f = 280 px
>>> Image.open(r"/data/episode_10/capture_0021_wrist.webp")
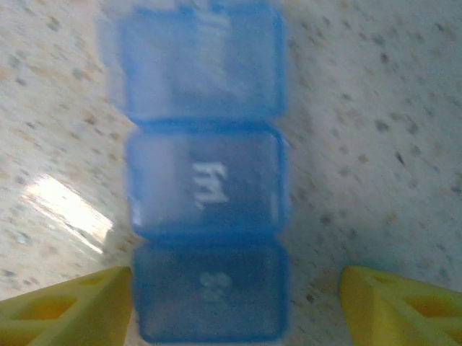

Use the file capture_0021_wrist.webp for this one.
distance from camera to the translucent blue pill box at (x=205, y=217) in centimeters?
About 9.3 centimeters from the camera.
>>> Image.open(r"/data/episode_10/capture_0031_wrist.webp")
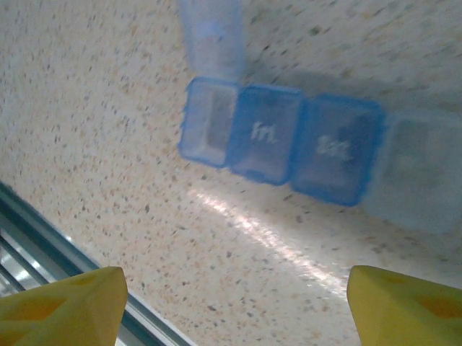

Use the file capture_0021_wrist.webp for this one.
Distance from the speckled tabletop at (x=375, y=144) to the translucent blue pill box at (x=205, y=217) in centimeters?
I get 5.9 centimeters.
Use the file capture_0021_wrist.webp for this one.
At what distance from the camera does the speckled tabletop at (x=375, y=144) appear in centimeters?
Around 9.0 centimeters.
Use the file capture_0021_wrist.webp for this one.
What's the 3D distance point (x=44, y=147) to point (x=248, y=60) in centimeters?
About 7.3 centimeters.
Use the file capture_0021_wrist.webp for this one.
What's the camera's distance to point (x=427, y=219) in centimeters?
It's about 9.1 centimeters away.
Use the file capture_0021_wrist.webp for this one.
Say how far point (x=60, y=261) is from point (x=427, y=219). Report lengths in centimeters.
It's about 12.3 centimeters.
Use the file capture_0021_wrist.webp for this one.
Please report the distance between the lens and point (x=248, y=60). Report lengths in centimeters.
Somewhere near 8.9 centimeters.
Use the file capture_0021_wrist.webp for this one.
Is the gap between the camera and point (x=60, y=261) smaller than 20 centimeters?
Yes
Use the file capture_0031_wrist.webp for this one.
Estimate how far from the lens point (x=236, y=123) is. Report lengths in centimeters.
Maybe 12.7 centimeters.
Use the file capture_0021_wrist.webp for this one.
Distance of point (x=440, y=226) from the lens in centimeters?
Estimated at 9.1 centimeters.
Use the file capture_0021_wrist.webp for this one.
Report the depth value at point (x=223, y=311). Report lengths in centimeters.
9.4 centimeters, roughly.
